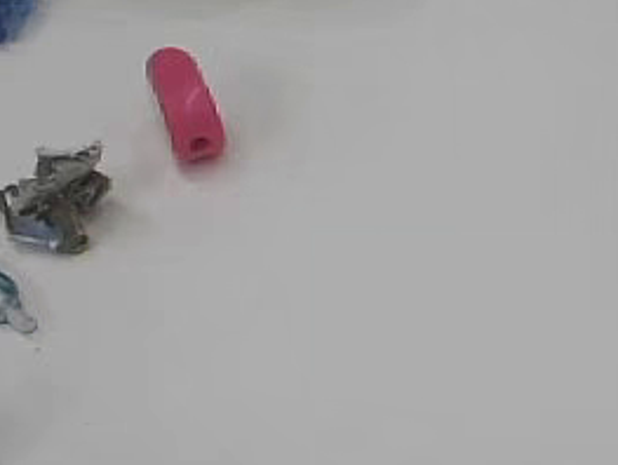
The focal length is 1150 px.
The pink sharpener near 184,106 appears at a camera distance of 0.438 meters.
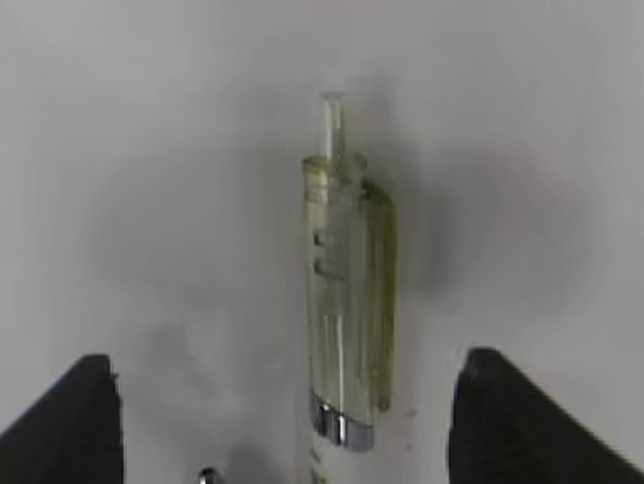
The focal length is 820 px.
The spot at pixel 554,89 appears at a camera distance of 0.139 meters.
